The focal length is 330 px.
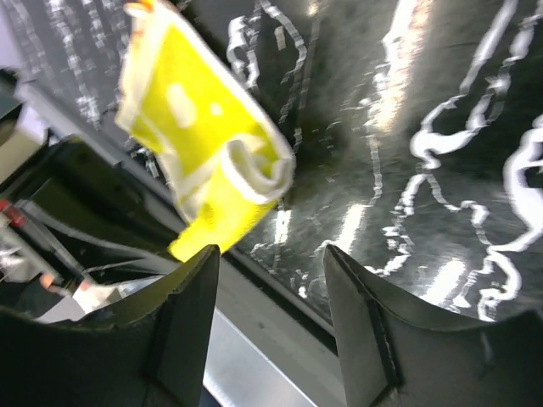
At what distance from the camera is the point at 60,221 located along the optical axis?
0.20 m

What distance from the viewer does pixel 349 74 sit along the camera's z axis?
164mm

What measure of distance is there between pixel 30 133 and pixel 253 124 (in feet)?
0.47

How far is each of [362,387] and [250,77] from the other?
0.18 meters

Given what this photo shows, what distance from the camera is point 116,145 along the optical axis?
43.5 centimetres

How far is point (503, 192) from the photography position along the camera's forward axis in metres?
0.14

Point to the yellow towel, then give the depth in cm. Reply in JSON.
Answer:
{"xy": [204, 161], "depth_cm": 27.5}

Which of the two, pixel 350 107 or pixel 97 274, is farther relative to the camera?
pixel 97 274

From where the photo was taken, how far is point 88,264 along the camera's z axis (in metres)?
0.24

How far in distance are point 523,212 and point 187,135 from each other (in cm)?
23.3

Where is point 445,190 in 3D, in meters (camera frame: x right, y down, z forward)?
(0.082, -0.008, 0.159)

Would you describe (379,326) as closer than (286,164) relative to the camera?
Yes

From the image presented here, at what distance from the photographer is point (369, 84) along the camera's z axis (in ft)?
0.52

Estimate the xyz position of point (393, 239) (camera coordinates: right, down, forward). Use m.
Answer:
(0.069, 0.019, 0.194)

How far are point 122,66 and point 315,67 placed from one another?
23.2cm

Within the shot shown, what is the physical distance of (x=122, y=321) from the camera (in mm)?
67

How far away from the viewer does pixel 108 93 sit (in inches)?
14.77
